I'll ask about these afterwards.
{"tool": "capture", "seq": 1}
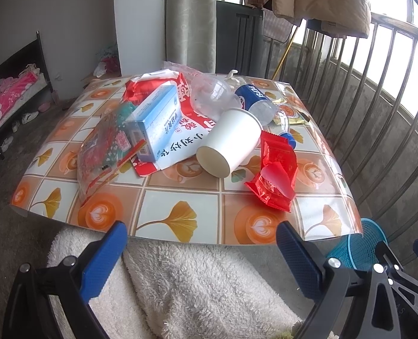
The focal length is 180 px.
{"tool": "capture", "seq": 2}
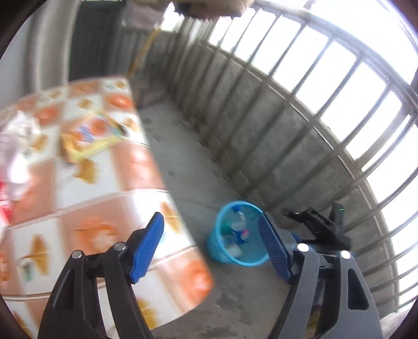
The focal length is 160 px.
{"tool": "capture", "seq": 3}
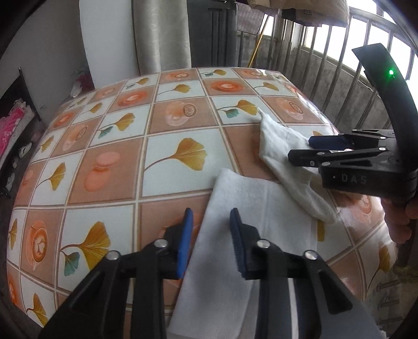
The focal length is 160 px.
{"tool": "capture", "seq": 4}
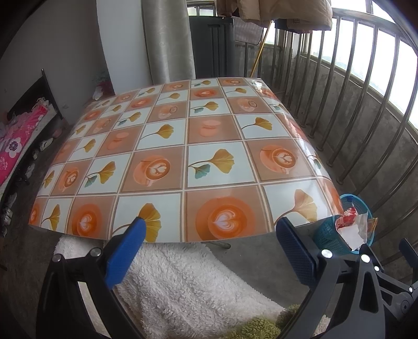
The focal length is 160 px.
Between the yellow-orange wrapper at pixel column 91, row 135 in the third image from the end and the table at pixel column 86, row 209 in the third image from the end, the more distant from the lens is the yellow-orange wrapper.
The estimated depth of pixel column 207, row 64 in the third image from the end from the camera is 87.6 cm.
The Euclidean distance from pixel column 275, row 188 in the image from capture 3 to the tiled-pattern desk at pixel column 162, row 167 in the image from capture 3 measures 11.2 cm.
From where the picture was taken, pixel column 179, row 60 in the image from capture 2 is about 109.0 cm away.
